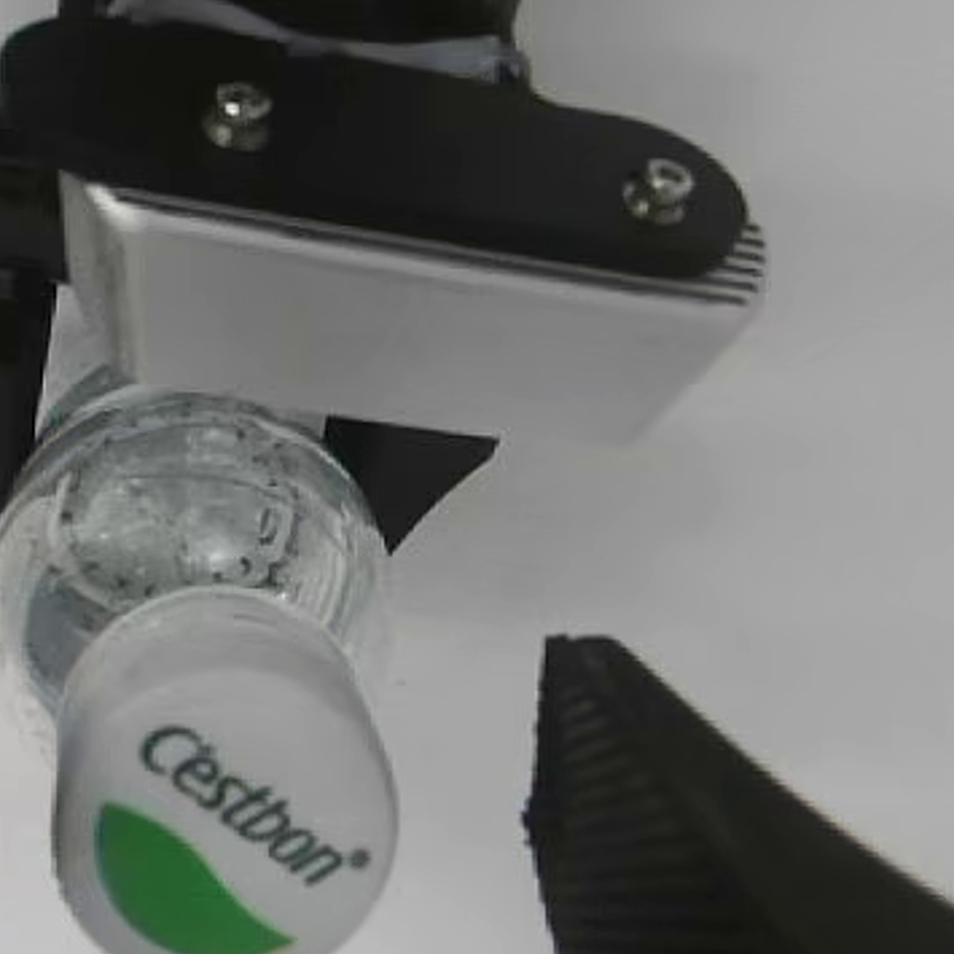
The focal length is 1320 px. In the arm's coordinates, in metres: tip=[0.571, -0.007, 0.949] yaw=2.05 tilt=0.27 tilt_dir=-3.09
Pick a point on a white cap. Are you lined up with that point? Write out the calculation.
White cap: pixel (221, 823)
Where the gripper would land: (271, 739)
Gap right in the picture ≈ -0.006 m
Gap up in the picture ≈ -0.005 m
Picture right, in the arm's axes = (cos(yaw), sin(yaw)) = (cos(2.05), sin(2.05)) = (-0.461, 0.887)
Picture up, in the arm's axes = (-sin(yaw), cos(yaw)) = (-0.887, -0.461)
Move = gap right · picture right + gap up · picture up = -0.006 · (-0.461, 0.887) + (-0.005) · (-0.887, -0.461) = (0.007, -0.003) m
Goal = tip + move = (0.571, -0.007) + (0.007, -0.003) = (0.578, -0.010) m
Distance to move = √(0.007² + (-0.003)²) = 0.008 m
Lined up (within 0.02 m)? 0.008 < 0.02, so yes
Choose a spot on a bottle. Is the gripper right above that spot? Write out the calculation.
Bottle: pixel (181, 530)
Where the gripper would land: (271, 739)
Gap right in the picture ≈ -0.004 m
Gap up in the picture ≈ 0.007 m
Picture right, in the arm's axes = (cos(yaw), sin(yaw)) = (cos(2.05), sin(2.05)) = (-0.461, 0.887)
Picture up, in the arm's axes = (-sin(yaw), cos(yaw)) = (-0.887, -0.461)
Move = gap right · picture right + gap up · picture up = -0.004 · (-0.461, 0.887) + 0.007 · (-0.887, -0.461) = (-0.004, -0.007) m
Goal = tip + move = (0.571, -0.007) + (-0.004, -0.007) = (0.567, -0.014) m
Distance to move = √((-0.004)² + (-0.007)²) = 0.008 m
Lined up (within 0.02 m)? 0.008 < 0.02, so yes
